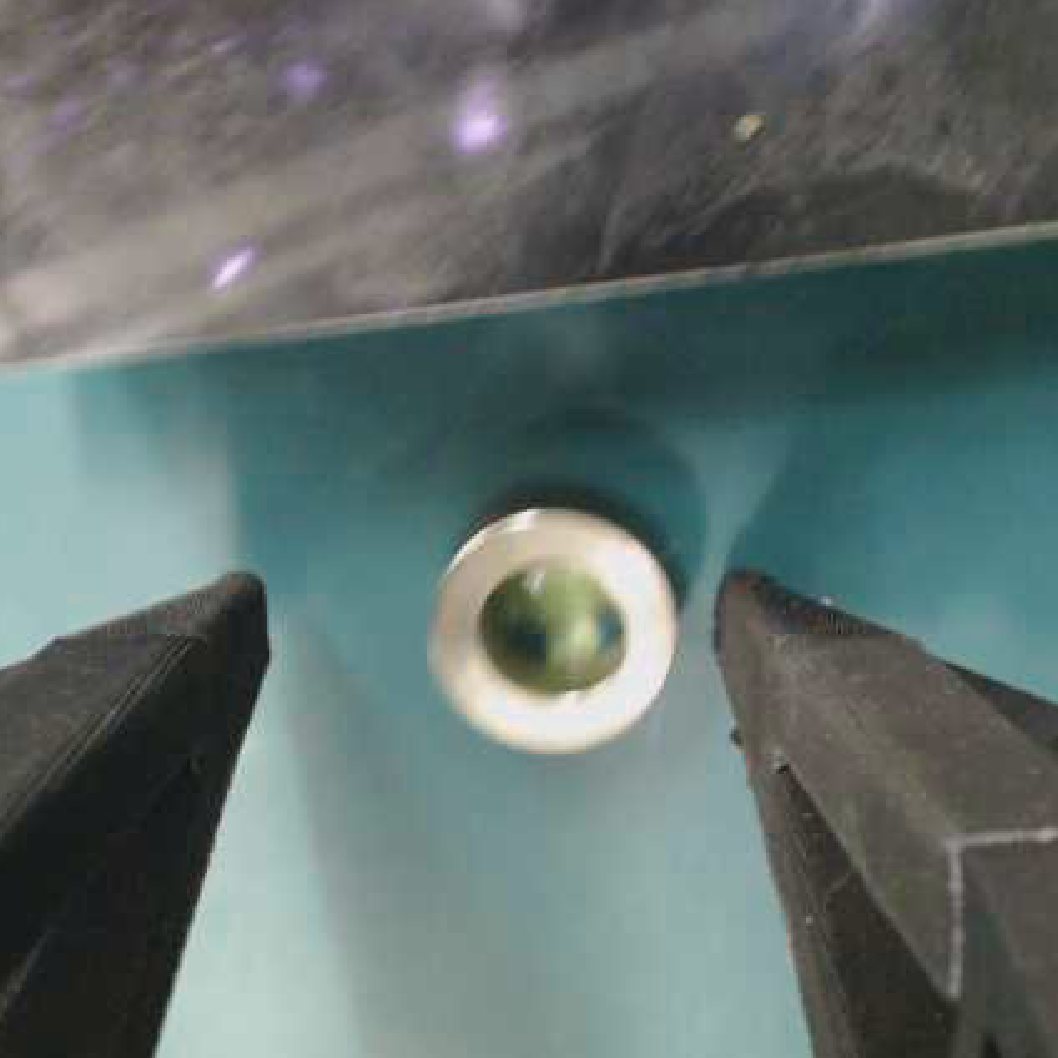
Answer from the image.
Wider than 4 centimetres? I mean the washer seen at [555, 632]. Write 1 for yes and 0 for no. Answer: 0
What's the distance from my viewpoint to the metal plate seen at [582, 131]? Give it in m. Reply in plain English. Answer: The metal plate seen at [582, 131] lies at roughly 0.126 metres from the camera.
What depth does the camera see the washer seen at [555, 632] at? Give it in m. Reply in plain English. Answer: The washer seen at [555, 632] is at a depth of 0.167 metres.
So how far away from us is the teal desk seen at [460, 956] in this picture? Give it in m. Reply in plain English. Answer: In this image, the depth of the teal desk seen at [460, 956] is roughly 0.185 metres.
